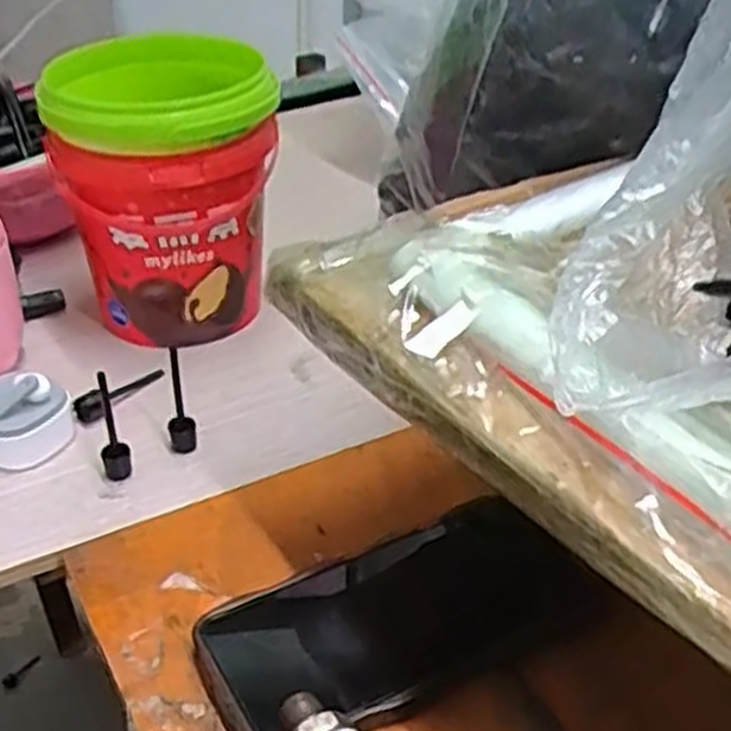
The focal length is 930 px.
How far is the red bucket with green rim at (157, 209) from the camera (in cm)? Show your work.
Opposite edges: (157, 31), (157, 347)
Actual size ~ 19.8 cm
Apparent size = 347 - 31 = 316 px
Depth = focal length * actual size / apparent size = 930 * 19.8 / 316 = 58.3 cm
